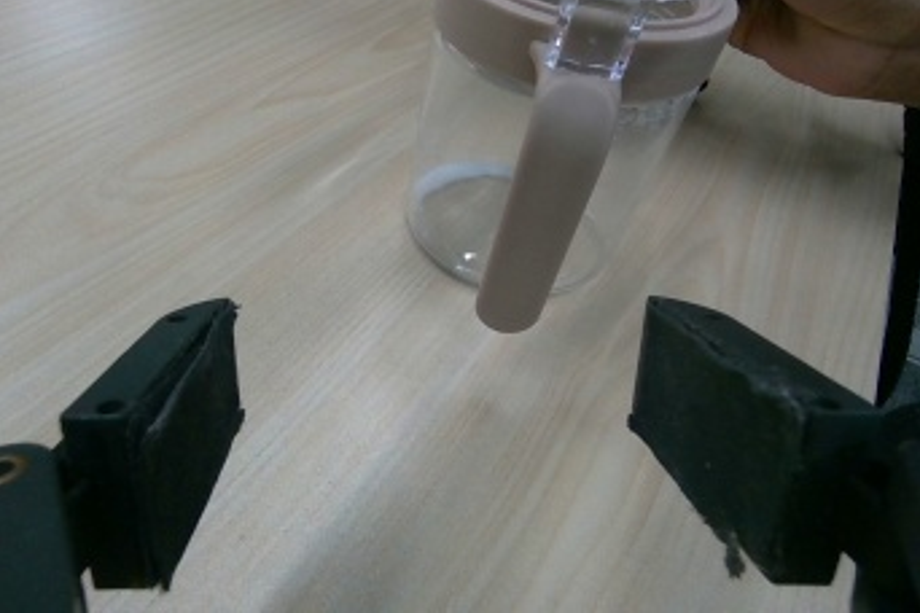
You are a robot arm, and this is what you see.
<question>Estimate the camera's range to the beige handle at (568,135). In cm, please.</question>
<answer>12.3 cm.</answer>
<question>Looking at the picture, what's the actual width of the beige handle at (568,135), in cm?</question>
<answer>1.7 cm.</answer>
